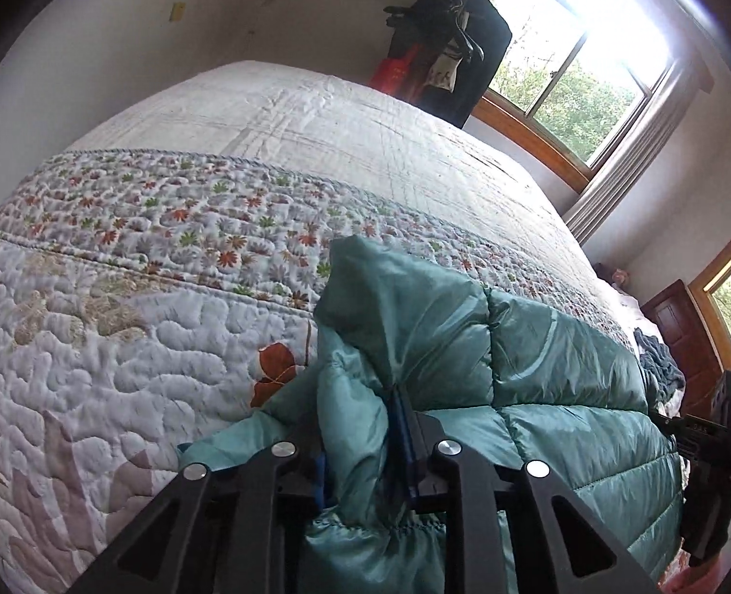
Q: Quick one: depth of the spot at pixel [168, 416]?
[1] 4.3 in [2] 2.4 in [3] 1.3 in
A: [1] 4.3 in
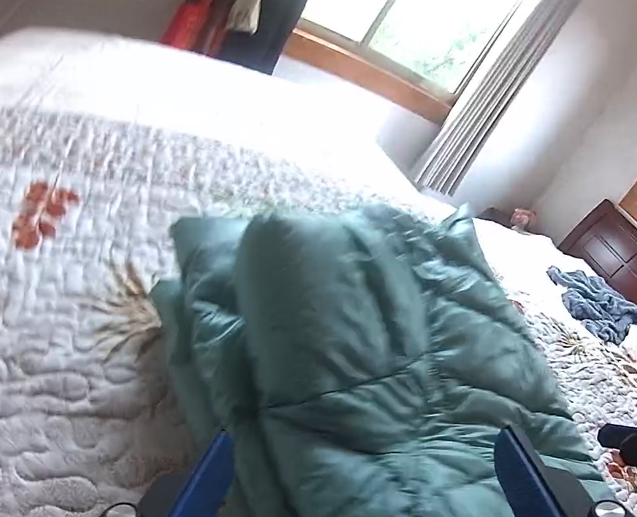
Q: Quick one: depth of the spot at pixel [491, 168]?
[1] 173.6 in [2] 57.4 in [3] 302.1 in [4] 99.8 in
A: [4] 99.8 in
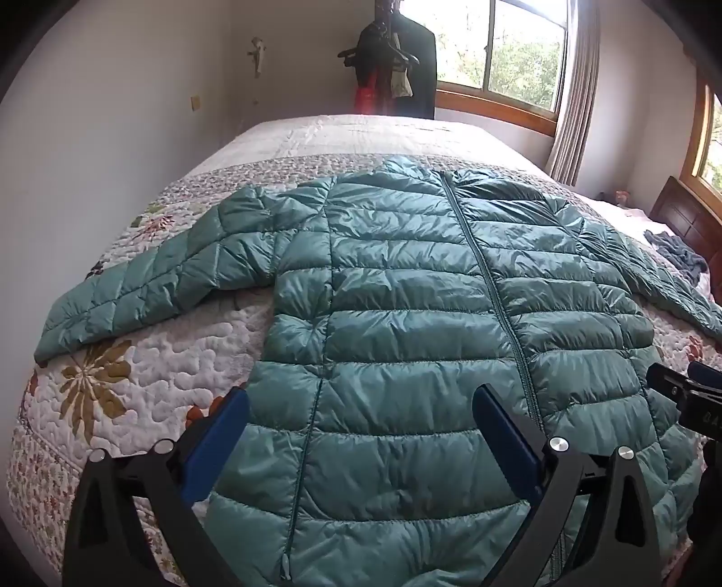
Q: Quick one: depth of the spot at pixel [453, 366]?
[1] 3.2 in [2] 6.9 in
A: [2] 6.9 in
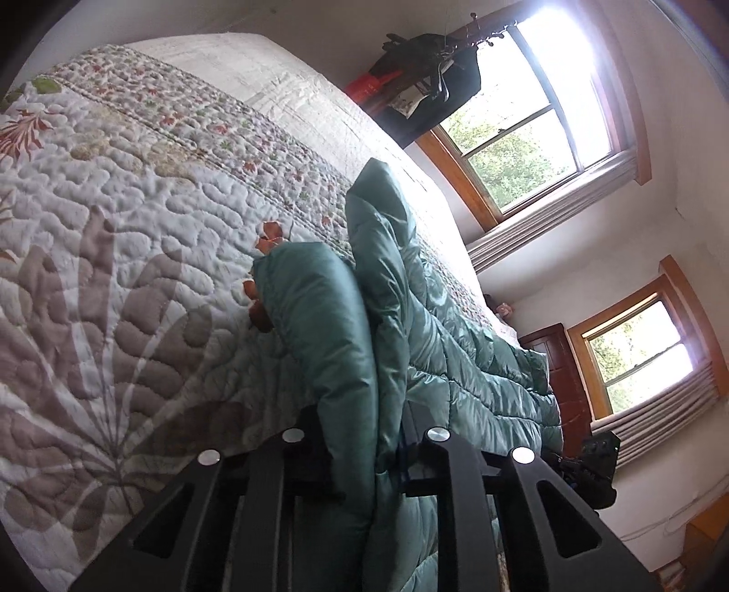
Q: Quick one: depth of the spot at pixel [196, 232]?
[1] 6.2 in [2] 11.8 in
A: [1] 6.2 in
